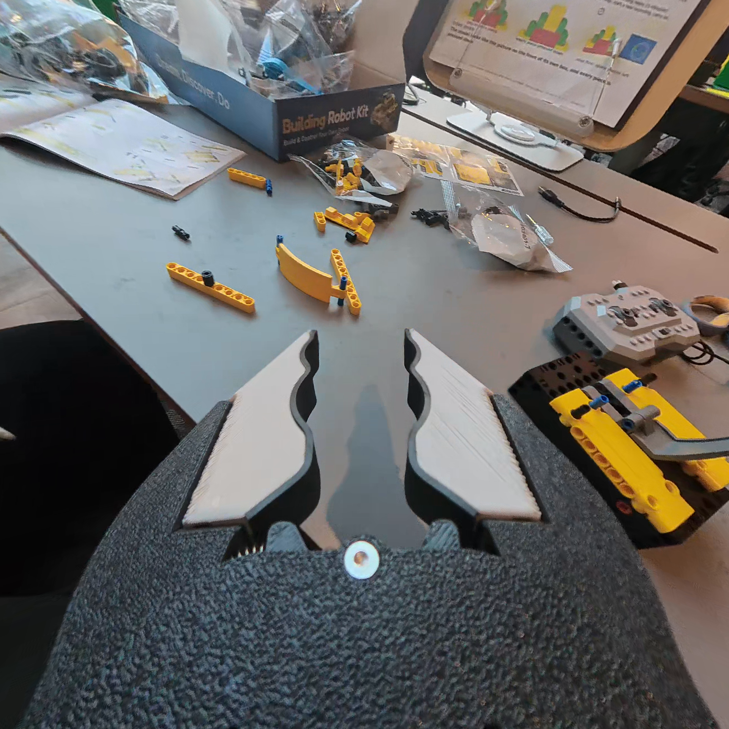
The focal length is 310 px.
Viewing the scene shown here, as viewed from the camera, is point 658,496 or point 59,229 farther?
point 59,229

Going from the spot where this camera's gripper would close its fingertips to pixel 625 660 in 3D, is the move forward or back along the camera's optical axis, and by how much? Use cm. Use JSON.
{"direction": "back", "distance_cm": 10.9}

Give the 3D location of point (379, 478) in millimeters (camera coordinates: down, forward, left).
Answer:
(61, 162, -8)

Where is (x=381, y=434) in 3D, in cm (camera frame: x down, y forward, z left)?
(4.1, 17.7, -1.0)

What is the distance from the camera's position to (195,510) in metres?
0.063

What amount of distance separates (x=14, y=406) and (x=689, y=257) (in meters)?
0.719

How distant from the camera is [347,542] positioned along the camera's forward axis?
142 mm

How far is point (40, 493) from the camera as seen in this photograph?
0.689 feet

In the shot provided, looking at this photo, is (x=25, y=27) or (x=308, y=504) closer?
(x=308, y=504)

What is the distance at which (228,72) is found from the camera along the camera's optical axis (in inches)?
14.43

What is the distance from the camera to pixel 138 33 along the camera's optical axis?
388 mm

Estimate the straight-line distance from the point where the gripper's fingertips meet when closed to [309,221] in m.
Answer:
0.195

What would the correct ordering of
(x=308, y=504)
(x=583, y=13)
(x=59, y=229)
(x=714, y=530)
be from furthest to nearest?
(x=583, y=13) → (x=59, y=229) → (x=714, y=530) → (x=308, y=504)

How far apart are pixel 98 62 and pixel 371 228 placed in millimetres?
377

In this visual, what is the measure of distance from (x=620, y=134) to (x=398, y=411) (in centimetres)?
50.9

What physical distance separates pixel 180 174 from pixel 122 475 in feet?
0.932

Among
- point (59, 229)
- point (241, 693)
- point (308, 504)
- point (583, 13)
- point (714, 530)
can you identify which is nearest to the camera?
point (241, 693)

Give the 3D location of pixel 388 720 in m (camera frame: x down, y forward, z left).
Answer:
(0.043, 0.037, -0.003)

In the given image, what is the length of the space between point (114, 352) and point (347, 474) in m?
0.299

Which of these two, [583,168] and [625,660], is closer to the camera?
[625,660]

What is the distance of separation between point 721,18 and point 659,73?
0.207 ft

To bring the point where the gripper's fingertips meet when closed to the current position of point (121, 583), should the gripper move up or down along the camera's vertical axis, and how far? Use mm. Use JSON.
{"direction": "down", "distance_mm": 51}

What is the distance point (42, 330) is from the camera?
30.2cm

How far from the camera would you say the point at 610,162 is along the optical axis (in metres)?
1.659

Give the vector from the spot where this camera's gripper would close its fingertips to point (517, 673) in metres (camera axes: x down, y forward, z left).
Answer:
(0.055, -0.113, -0.021)

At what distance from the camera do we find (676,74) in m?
0.373

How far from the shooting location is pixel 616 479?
0.154 metres
